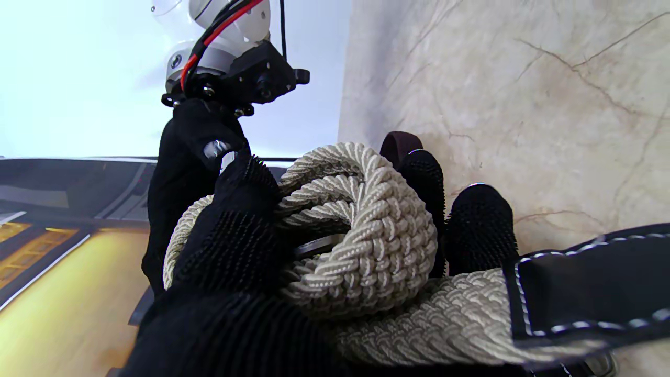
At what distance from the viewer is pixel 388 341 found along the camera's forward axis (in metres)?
0.07

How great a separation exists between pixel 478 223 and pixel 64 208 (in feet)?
3.35

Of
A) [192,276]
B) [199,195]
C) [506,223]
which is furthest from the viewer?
[199,195]

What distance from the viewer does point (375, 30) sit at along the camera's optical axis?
0.51 metres

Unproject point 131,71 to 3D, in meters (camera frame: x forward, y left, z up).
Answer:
(0.867, 0.600, 0.387)

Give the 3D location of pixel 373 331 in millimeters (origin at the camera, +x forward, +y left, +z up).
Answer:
(75, -12, -35)

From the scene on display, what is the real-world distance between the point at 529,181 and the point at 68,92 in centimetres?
122.5

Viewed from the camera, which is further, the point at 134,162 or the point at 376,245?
the point at 134,162

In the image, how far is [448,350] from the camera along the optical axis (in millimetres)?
65

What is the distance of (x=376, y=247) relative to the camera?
73 millimetres

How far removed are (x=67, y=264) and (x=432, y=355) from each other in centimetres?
79.1

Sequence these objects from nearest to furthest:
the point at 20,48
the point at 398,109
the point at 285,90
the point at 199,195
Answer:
the point at 199,195 < the point at 285,90 < the point at 398,109 < the point at 20,48

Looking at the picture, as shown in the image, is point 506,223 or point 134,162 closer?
point 506,223

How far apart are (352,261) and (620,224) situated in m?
0.14

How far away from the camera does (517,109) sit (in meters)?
0.19

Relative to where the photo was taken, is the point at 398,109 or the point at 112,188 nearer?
the point at 398,109

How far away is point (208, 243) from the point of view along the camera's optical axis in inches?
2.74

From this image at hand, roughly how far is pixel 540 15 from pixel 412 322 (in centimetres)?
20.6

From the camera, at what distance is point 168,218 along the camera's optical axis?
7.73 inches

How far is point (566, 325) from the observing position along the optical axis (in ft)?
0.17

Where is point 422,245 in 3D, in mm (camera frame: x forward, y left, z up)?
(77, -26, -13)

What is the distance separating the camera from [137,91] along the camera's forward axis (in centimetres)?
90.5

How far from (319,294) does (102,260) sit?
0.75 metres
